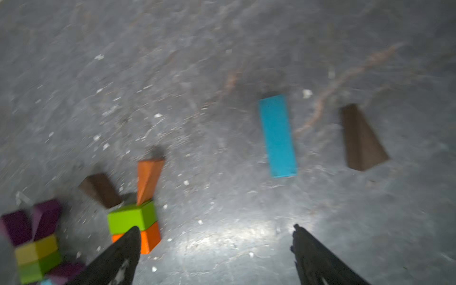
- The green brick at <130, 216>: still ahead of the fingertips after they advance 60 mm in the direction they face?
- yep
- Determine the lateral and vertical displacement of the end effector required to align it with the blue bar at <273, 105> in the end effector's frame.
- 63 mm to the right, 39 mm up
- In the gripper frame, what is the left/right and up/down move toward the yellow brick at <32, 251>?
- 327 mm to the left, 194 mm down
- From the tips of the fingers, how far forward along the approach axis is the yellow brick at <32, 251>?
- 103 mm
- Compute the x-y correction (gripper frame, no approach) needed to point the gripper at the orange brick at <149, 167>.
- 98 mm to the left, 38 mm down
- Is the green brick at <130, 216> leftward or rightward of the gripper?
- left
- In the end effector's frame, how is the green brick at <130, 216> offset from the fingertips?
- 127 mm to the left, 99 mm down, 95 mm forward
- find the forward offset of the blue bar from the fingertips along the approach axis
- 131 mm
